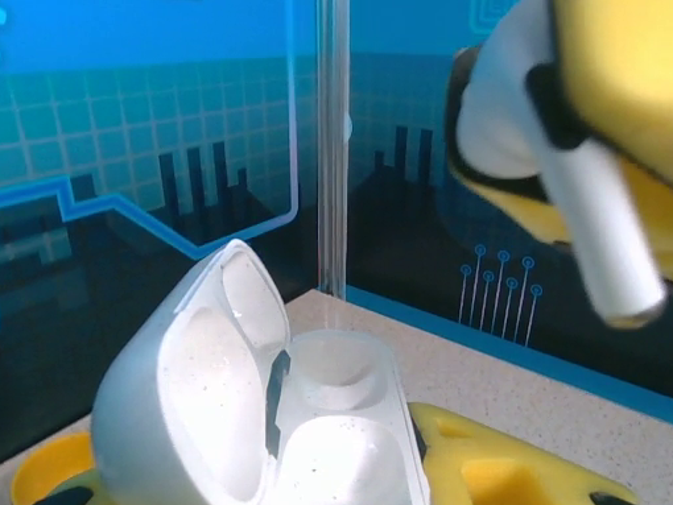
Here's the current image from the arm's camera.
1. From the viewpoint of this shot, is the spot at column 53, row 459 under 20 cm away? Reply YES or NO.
NO
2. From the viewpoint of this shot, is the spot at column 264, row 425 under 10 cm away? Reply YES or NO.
YES
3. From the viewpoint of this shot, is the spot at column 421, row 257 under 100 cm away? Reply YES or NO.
YES
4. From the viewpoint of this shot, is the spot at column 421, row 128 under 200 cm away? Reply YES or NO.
YES
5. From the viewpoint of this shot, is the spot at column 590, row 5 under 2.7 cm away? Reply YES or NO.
NO
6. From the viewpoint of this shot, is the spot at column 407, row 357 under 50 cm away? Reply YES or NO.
NO
